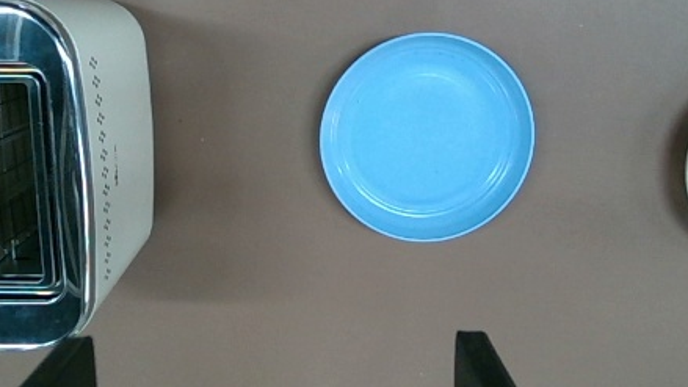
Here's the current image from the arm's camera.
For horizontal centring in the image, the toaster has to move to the right.
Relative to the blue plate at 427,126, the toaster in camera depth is closer.
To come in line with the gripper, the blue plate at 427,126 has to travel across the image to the left.
